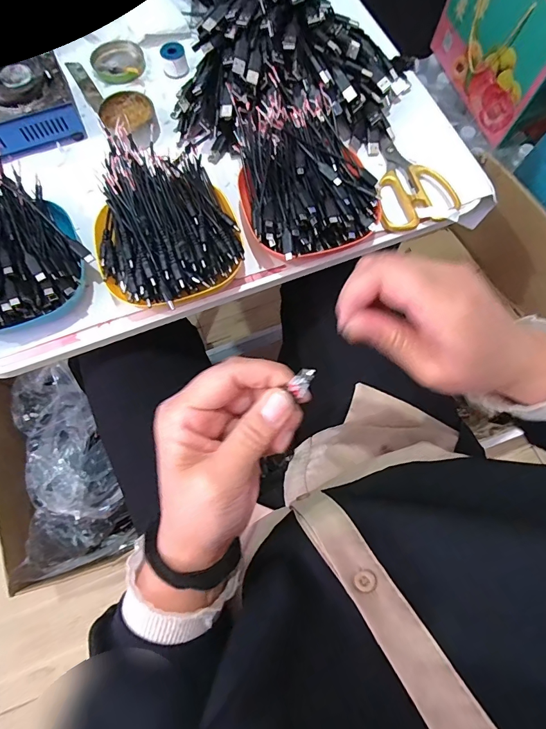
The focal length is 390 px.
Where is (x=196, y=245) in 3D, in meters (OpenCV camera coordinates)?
(-0.070, -0.109, 0.356)

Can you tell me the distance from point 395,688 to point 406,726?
13 millimetres

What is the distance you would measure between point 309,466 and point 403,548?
16.5 centimetres

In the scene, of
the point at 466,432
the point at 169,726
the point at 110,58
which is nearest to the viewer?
the point at 169,726

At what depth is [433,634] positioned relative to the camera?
0.613ft

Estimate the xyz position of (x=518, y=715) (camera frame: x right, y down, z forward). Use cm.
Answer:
(9.9, 14.1, 15.6)

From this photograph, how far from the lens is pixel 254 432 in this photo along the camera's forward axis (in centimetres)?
20.2

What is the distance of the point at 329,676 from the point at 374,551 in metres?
0.065

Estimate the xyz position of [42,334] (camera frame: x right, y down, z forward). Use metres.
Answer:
(-0.232, -0.030, 0.390)

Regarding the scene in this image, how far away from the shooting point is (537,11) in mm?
642

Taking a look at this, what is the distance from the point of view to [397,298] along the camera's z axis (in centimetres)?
20.6

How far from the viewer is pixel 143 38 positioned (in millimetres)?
500

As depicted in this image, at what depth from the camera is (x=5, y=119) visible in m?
0.417

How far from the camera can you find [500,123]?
78.9 centimetres

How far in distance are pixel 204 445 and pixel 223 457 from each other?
1.9 centimetres

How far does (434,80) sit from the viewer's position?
0.881 metres

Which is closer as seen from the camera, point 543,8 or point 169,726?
point 169,726

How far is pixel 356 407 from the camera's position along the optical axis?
44.9 centimetres

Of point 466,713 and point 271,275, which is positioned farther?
point 271,275

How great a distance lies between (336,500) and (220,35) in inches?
19.69

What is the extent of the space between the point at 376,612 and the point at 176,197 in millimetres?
373

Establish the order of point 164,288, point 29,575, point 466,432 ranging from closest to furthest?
point 164,288, point 466,432, point 29,575

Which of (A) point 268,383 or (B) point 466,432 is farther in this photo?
(B) point 466,432
